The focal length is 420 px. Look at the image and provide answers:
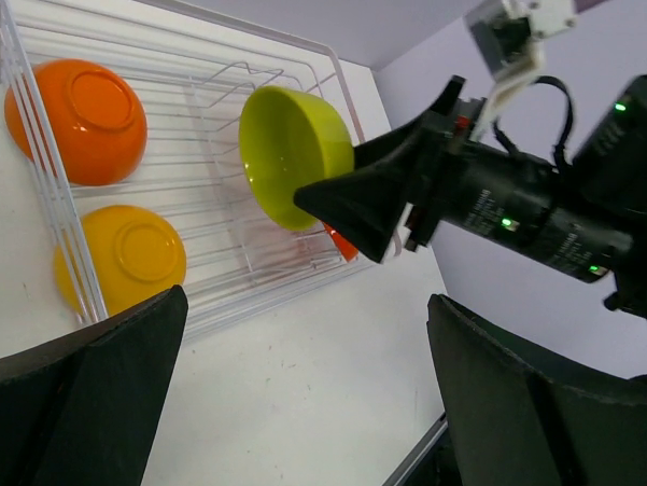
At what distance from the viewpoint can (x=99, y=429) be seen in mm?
92

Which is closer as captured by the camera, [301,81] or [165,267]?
[165,267]

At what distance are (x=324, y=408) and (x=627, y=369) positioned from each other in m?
0.587

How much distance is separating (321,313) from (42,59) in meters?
0.431

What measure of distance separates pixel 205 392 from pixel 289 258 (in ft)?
0.697

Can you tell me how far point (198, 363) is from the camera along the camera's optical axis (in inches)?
17.33

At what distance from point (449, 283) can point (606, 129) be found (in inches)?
29.09

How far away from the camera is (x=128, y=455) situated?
106 mm

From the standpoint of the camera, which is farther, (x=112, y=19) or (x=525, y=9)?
(x=112, y=19)

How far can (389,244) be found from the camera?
0.919ft

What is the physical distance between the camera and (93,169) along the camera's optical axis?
0.368 metres

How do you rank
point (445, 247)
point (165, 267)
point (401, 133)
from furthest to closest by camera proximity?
1. point (445, 247)
2. point (165, 267)
3. point (401, 133)

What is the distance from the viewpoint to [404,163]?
0.246 m

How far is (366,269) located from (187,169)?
13.30 inches

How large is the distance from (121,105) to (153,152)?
9.7 centimetres

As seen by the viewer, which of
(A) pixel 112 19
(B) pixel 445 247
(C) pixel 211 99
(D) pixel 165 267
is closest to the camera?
(D) pixel 165 267

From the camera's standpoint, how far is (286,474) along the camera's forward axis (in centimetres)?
48.1

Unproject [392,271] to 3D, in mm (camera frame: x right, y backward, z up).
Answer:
(124, -760, -51)

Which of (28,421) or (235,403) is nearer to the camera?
(28,421)

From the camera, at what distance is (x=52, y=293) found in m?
0.359

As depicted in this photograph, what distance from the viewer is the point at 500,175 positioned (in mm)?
258

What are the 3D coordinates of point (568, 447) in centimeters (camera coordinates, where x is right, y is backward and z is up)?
(3.7, -6.2, -3.1)

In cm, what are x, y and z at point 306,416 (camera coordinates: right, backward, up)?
(-2.2, -52.4, -21.8)
